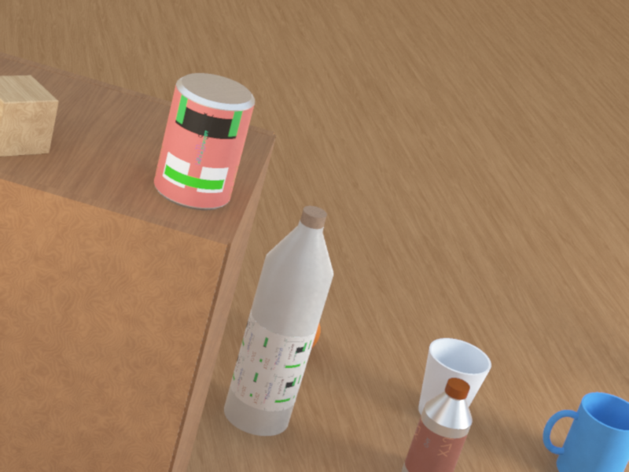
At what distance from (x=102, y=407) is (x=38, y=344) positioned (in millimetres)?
87

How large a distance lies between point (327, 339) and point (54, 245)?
2.785 ft

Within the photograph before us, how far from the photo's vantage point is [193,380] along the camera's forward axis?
4.378 ft

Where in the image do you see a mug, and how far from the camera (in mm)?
[593, 436], 1873 mm

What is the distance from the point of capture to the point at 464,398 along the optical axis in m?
1.763

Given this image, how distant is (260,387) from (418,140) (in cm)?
118.2

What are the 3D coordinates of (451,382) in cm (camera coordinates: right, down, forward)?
(17.3, 18.5, 176.7)

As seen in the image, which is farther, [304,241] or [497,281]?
[497,281]

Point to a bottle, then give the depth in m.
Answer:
(281, 329), 1.748 m

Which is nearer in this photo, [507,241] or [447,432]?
[447,432]

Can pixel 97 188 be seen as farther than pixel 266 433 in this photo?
No

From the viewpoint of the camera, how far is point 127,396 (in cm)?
134.4

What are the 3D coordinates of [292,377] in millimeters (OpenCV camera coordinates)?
(-28, 180, 1791)

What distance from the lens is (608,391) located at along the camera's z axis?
215.8 cm

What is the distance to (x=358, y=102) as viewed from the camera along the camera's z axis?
116.88 inches

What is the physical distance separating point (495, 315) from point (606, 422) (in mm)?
374

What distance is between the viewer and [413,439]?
5.917 feet

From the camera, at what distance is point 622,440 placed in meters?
1.867

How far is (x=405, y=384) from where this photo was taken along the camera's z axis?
6.643 feet
